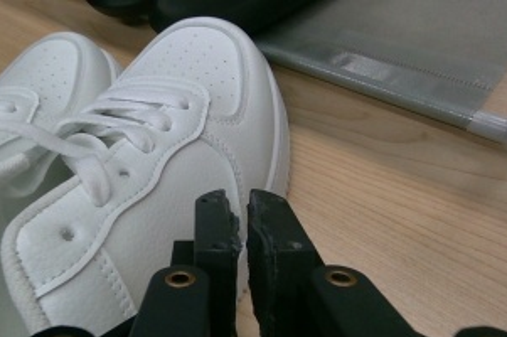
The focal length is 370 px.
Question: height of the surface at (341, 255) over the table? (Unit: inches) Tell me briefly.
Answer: Its height is 0.0 inches.

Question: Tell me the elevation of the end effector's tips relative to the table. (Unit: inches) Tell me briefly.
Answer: The drop is 3.1 inches.

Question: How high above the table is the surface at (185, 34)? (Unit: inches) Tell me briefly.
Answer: Its height is 2.3 inches.

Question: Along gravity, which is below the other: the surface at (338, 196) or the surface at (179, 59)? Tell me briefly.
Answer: The surface at (338, 196) is lower.

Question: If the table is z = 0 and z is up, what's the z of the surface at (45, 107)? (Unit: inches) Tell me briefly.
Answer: It's 2.1 inches up.

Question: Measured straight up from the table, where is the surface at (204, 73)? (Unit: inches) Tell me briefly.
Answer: Its height is 2.4 inches.

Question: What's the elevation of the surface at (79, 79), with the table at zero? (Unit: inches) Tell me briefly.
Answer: It's 2.0 inches up.

